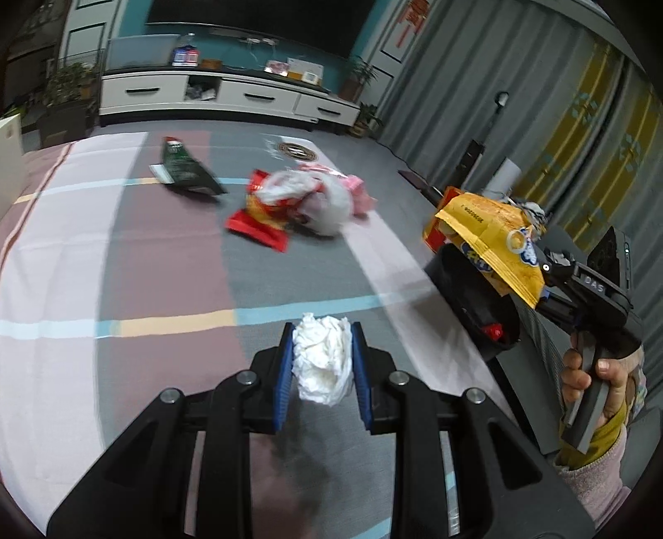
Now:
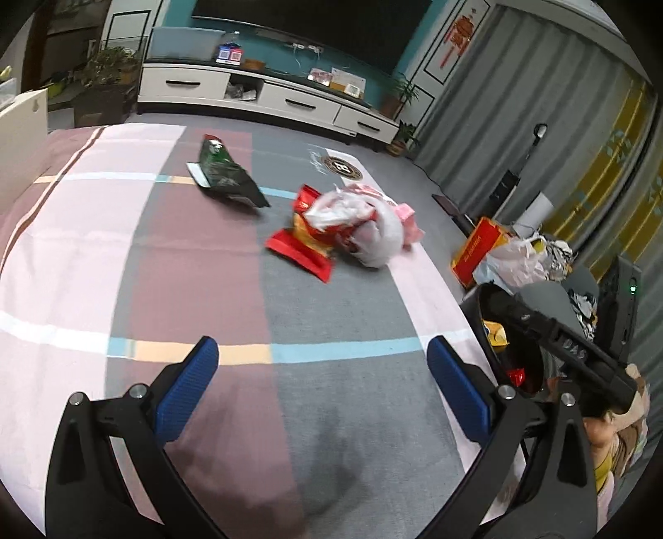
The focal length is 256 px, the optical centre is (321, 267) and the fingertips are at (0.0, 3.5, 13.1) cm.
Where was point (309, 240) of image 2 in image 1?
[264, 217]
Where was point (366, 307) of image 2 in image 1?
[323, 271]
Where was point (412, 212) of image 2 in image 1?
[360, 181]
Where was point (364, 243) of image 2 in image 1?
[313, 213]
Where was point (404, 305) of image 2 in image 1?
[361, 267]
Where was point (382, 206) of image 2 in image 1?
[328, 179]
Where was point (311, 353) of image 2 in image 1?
[273, 314]
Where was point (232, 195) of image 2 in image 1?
[192, 187]
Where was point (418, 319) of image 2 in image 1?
[376, 280]
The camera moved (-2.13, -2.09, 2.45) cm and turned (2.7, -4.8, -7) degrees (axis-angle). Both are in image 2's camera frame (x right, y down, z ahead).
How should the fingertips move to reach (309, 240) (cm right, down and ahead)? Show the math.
In image 1: (264, 217)
Lens distortion: too large to triangulate
Estimated depth ≈ 24.2 cm
Right of the camera = (x − centre x) × depth / focal length = (309 − 321) × 24.2 / 256 = -1.1 cm
Down from the camera = (y − centre y) × depth / focal length = (240 − 267) × 24.2 / 256 = -2.6 cm
From the fingertips = (right, down, depth) − fingertips = (-1.1, -2.6, 24.2) − (0.0, 3.5, 13.1) = (-1.1, -6.1, 11.1) cm
Between the fingers? no
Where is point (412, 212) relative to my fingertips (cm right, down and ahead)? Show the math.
In image 1: (360, 181)
Lens distortion: too large to triangulate
Estimated depth ≈ 28.9 cm
Right of the camera ≈ 10.9 cm
Down from the camera ≈ -6.7 cm
From the fingertips = (right, down, depth) − fingertips = (10.9, -6.7, 28.9) − (0.0, 3.5, 13.1) = (10.9, -10.2, 15.8) cm
Between the fingers? no
